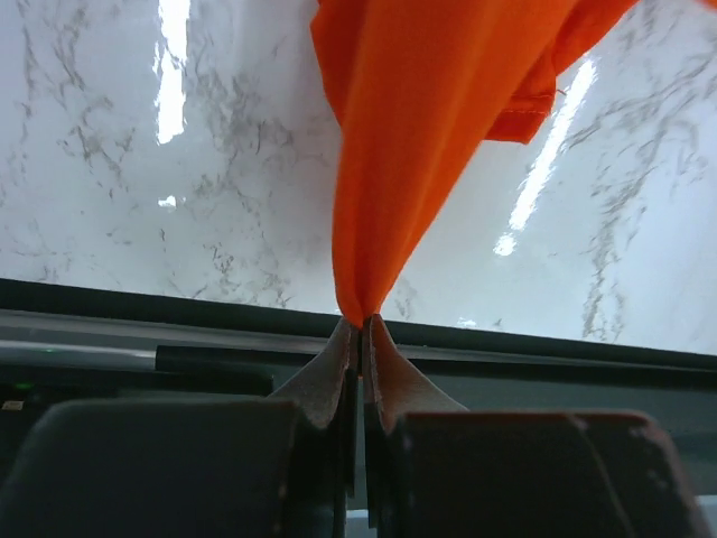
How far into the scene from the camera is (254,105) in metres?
0.141

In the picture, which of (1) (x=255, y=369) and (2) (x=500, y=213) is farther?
(1) (x=255, y=369)

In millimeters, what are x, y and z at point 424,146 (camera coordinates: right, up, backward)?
(17, 35, -125)

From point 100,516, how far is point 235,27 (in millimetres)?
135

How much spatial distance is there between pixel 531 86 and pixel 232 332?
5.95 inches

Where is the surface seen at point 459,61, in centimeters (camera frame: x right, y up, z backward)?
(2.6, 5.7, -11.8)

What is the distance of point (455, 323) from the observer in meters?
0.210

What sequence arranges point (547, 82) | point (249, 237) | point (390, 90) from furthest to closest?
point (249, 237) > point (547, 82) > point (390, 90)

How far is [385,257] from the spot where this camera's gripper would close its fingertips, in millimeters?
28

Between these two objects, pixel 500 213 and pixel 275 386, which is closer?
pixel 500 213

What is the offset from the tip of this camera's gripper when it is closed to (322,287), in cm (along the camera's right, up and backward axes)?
(-1.6, 1.2, -3.6)

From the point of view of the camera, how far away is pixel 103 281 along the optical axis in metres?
0.165

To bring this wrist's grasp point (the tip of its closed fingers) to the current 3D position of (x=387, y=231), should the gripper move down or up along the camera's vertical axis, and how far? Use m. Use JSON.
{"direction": "up", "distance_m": 0.030}

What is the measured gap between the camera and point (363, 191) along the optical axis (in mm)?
130

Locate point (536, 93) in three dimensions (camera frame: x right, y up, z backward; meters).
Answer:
(0.058, 0.060, -0.147)

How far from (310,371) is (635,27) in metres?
0.158

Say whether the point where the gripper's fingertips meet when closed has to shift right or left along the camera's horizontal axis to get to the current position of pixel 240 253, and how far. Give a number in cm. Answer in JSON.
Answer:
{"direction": "left", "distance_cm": 4.6}

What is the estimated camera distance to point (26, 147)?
0.446ft

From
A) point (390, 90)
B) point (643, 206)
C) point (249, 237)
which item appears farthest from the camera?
point (643, 206)

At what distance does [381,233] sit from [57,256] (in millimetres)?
118

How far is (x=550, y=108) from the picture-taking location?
152 mm

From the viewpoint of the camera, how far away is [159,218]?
15.6 centimetres

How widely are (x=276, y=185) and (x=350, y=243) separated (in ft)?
0.133

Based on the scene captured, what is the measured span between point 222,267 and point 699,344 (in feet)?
0.879

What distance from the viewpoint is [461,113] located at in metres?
0.129

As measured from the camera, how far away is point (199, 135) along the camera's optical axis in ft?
0.470

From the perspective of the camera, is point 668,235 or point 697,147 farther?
point 668,235
